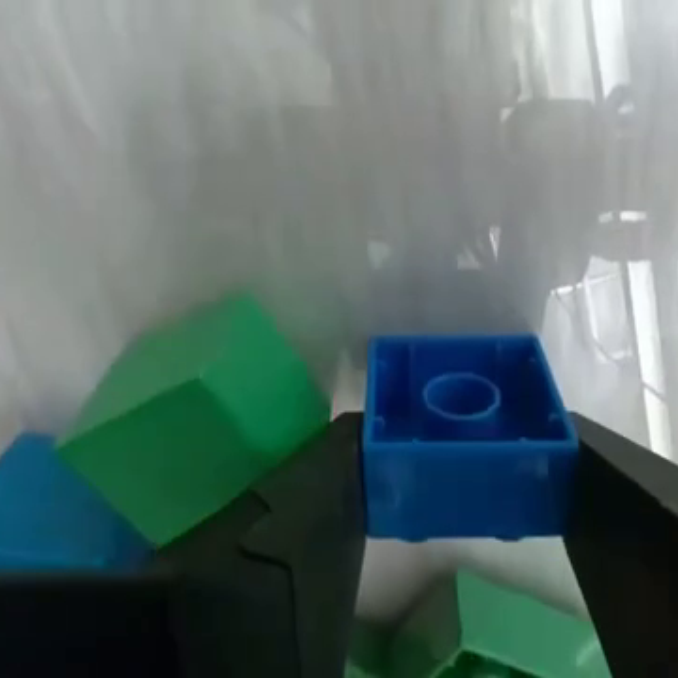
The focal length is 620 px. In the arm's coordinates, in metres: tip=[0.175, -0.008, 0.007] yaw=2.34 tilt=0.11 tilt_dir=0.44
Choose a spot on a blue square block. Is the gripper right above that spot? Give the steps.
Blue square block: pixel (468, 434)
Spot straight below the gripper: (455, 444)
Offset right in the image: about 0.001 m
Offset up in the image: about 0.010 m
Image right, in the arm's axes = (cos(yaw), sin(yaw)) = (cos(2.34), sin(2.34)) = (-0.696, 0.718)
Image up, in the arm's axes = (-sin(yaw), cos(yaw)) = (-0.718, -0.696)
Move = offset right * image right + offset up * image up = 0.001 * (-0.696, 0.718) + 0.010 * (-0.718, -0.696) = (-0.008, -0.006) m
Goal = tip + move = (0.175, -0.008) + (-0.008, -0.006) = (0.167, -0.014) m
Length of the move = sqrt((-0.008)^2 + (-0.006)^2) = 0.010 m
Lined up (within 0.02 m)? 0.010 < 0.02, so yes
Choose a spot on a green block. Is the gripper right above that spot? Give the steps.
Green block: pixel (196, 437)
Spot straight below the gripper: (455, 444)
Offset right in the image: about -0.041 m
Offset up in the image: about 0.009 m
Image right, in the arm's axes = (cos(yaw), sin(yaw)) = (cos(2.34), sin(2.34)) = (-0.696, 0.718)
Image up, in the arm's axes = (-sin(yaw), cos(yaw)) = (-0.718, -0.696)
Move = offset right * image right + offset up * image up = -0.041 * (-0.696, 0.718) + 0.009 * (-0.718, -0.696) = (0.022, -0.036) m
Goal = tip + move = (0.175, -0.008) + (0.022, -0.036) = (0.197, -0.044) m
Length of the move = sqrt(0.022^2 + (-0.036)^2) = 0.042 m
Lined up (within 0.02 m)? 0.042 >= 0.02, so no
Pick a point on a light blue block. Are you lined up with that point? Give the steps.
Light blue block: pixel (17, 509)
Spot straight below the gripper: (455, 444)
Offset right in the image: about -0.078 m
Offset up in the image: about -0.012 m
Image right, in the arm's axes = (cos(yaw), sin(yaw)) = (cos(2.34), sin(2.34)) = (-0.696, 0.718)
Image up, in the arm's axes = (-sin(yaw), cos(yaw)) = (-0.718, -0.696)
Move = offset right * image right + offset up * image up = -0.078 * (-0.696, 0.718) + (-0.012) * (-0.718, -0.696) = (0.063, -0.048) m
Goal = tip + move = (0.175, -0.008) + (0.063, -0.048) = (0.238, -0.056) m
Length of the move = sqrt(0.063^2 + (-0.048)^2) = 0.079 m
Lined up (within 0.02 m)? 0.079 >= 0.02, so no
